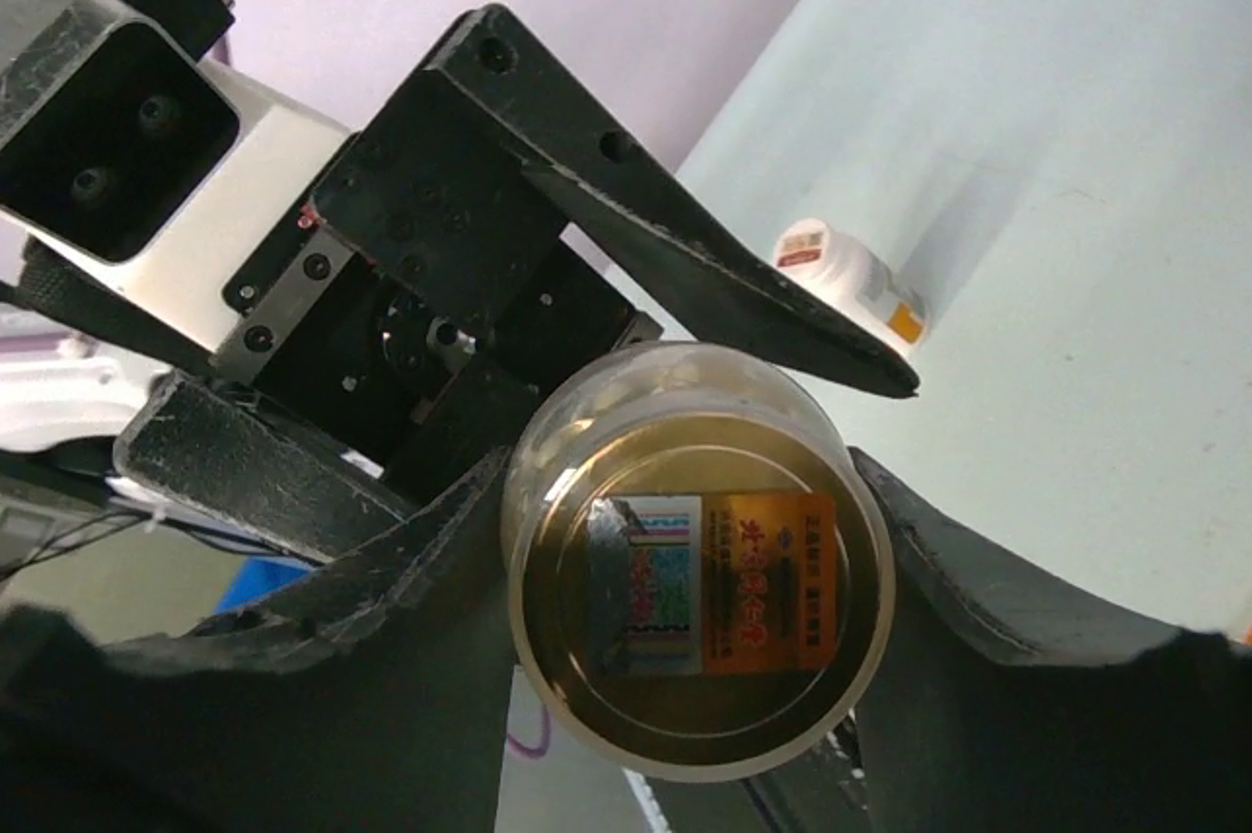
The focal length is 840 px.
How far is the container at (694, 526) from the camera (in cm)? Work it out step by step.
Real span ≈ 4.7 cm
Opposite edges: (508, 580), (888, 542)
Apparent span = √((888 − 508)² + (580 − 542)²) = 382 px
Depth = focal length × real span ÷ apparent span = 840 × 4.7 ÷ 382 = 10.3 cm
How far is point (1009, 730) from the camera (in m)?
0.07
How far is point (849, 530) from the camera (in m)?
0.10
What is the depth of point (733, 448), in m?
0.10
